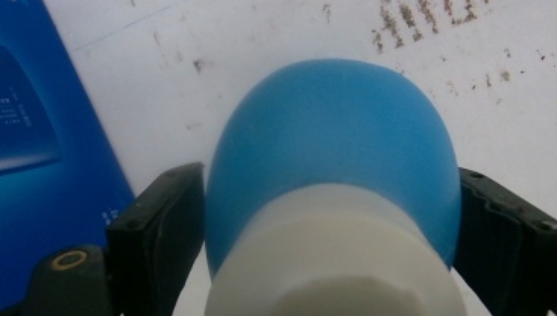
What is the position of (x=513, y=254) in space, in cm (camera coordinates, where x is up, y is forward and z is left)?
(-2.1, 7.1, -5.2)

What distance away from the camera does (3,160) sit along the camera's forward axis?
16.2cm

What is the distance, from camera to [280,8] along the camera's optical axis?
0.207 meters

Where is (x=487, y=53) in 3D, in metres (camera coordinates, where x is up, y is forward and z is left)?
(0.064, 0.199, -0.129)

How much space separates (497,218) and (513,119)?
0.167 meters

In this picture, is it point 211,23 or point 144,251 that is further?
point 211,23

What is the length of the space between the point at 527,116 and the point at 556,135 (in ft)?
0.076

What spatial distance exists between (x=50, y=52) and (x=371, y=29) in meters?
0.204

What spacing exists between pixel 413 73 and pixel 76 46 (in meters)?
0.226

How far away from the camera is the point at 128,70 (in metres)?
0.228

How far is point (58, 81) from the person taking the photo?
212 mm

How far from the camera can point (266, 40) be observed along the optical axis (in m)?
0.213

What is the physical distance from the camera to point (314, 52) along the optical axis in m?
0.211

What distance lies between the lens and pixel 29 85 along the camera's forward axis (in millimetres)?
190

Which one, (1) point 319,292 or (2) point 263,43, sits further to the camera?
(2) point 263,43

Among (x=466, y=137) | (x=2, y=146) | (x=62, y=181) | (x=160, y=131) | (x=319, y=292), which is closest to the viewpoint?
(x=319, y=292)

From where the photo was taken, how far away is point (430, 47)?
0.202 metres

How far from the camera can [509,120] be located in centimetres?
20.6

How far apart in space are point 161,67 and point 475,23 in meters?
0.201

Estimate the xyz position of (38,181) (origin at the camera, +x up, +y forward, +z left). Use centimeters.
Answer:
(-1.3, 17.7, 12.8)

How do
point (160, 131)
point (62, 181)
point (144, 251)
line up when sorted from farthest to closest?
1. point (160, 131)
2. point (62, 181)
3. point (144, 251)

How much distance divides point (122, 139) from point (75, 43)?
71 millimetres

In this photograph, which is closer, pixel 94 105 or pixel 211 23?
pixel 211 23
